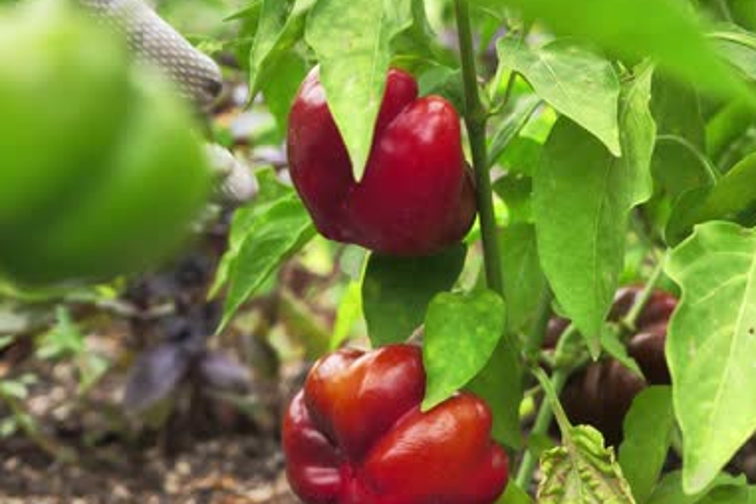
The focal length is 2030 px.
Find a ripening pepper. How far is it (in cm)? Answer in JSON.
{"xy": [391, 177], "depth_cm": 85.3}
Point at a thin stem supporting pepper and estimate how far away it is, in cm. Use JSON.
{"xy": [479, 153], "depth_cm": 88.3}
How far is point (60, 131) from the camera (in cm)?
45.6
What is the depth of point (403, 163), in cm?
85.3
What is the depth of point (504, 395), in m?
0.919
